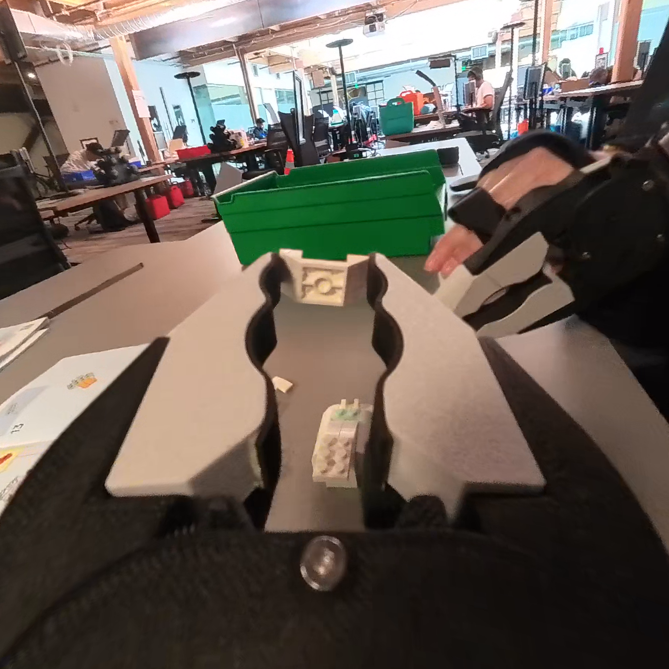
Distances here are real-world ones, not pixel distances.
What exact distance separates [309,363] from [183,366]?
0.743 ft

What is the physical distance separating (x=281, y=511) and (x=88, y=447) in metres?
0.15

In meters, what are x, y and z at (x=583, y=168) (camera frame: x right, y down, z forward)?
(0.131, -0.089, 0.201)

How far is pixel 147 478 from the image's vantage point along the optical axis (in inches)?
2.59

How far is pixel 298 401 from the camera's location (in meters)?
0.27

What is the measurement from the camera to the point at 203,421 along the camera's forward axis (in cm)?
7.4

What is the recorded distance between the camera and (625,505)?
0.211ft

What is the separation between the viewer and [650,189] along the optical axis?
0.19 metres

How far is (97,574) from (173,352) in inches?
1.74

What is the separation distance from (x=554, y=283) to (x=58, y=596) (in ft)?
0.82

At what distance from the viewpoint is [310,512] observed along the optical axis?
19.9 centimetres

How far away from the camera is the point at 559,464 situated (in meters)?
0.07

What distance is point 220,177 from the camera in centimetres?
426.3

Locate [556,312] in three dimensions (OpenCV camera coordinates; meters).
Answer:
(0.137, -0.015, 0.246)

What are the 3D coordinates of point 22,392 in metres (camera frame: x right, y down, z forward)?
(-0.256, 0.045, 0.319)

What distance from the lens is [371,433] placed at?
0.09 meters
